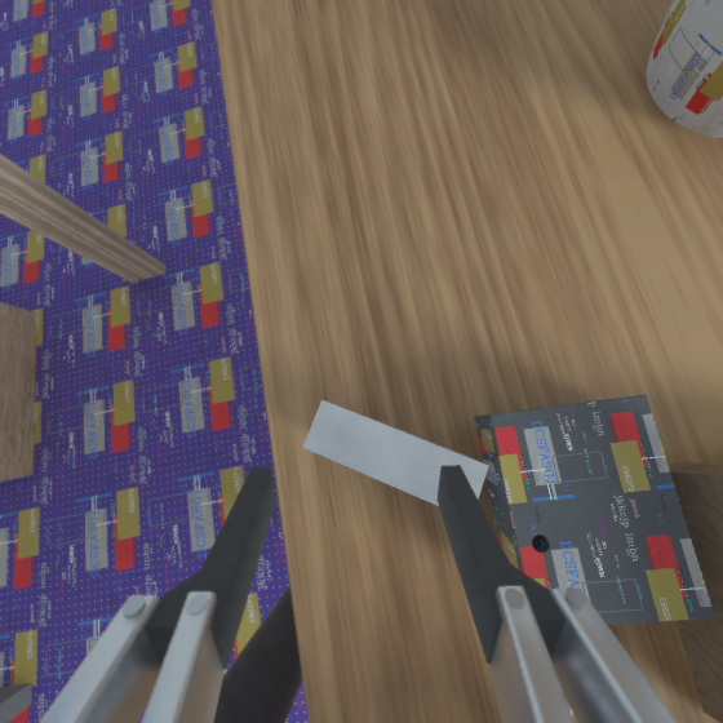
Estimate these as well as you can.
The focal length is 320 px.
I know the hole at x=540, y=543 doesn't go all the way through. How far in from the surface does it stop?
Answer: About 1.1 centimetres
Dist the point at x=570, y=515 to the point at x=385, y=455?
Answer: About 9.3 centimetres
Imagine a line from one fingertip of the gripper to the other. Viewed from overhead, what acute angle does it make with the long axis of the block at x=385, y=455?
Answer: About 22°
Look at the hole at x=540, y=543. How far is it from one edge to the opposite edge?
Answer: About 0.8 centimetres
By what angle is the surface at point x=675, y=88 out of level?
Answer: About 77°
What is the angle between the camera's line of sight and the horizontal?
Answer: About 77°
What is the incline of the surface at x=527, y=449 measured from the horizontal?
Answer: About 0°
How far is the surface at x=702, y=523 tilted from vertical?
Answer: About 22°
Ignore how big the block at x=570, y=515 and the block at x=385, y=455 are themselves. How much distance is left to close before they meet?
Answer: About 0.8 centimetres
